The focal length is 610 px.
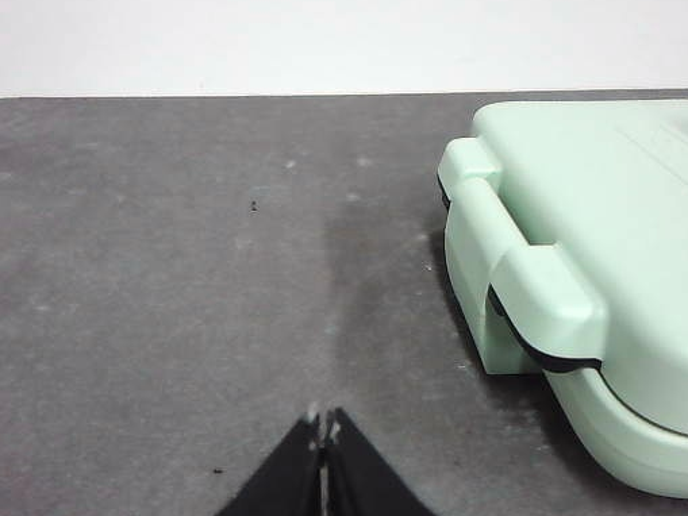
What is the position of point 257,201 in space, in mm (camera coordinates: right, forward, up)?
(-66, 469, 43)

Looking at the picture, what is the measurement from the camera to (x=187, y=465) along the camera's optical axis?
0.841 feet

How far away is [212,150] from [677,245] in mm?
412

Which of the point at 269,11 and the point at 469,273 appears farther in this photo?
the point at 269,11

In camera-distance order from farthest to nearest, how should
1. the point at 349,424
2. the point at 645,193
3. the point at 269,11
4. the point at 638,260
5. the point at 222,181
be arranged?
1. the point at 269,11
2. the point at 222,181
3. the point at 645,193
4. the point at 638,260
5. the point at 349,424

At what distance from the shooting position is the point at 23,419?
27.6 centimetres

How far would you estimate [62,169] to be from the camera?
0.516 meters

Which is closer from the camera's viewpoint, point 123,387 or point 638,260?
point 638,260

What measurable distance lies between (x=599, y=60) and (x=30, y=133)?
2.013ft

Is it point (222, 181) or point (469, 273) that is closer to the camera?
point (469, 273)

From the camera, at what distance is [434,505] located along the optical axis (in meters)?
0.241

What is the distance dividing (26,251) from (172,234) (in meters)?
0.094

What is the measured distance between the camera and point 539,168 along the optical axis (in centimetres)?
30.6

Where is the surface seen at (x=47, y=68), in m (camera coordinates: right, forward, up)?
(-0.320, 0.667, 0.205)

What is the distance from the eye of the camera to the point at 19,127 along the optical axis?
607 millimetres

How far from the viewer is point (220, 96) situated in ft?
2.287

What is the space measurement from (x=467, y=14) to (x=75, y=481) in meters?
0.611

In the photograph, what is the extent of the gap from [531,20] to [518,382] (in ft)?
1.698

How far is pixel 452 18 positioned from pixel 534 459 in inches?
21.48

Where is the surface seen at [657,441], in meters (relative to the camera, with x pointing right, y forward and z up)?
(0.106, 0.209, -0.062)

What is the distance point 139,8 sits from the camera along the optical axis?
64.6 centimetres

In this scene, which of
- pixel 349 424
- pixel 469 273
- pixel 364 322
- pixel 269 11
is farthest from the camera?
pixel 269 11

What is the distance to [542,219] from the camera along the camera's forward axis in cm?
27.5
